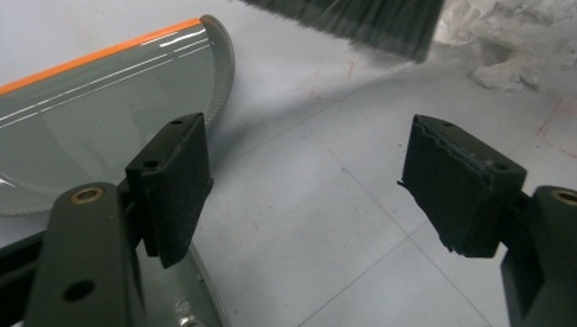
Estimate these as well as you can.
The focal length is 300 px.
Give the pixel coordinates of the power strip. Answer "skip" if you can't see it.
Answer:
skip
What distance separates the spot at pixel (555, 162) from the camera in centimeters? A rough figure will do.
Answer:
18 cm
Say whether the spot at pixel (376, 166) is located less than 10 cm from the camera that shot this. Yes or no?
Answer:
no
Do you have the dustpan in sight? Yes or no?
Answer:
yes
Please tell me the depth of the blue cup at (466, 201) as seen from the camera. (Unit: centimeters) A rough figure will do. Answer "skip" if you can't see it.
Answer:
skip
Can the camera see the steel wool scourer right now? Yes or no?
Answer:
no
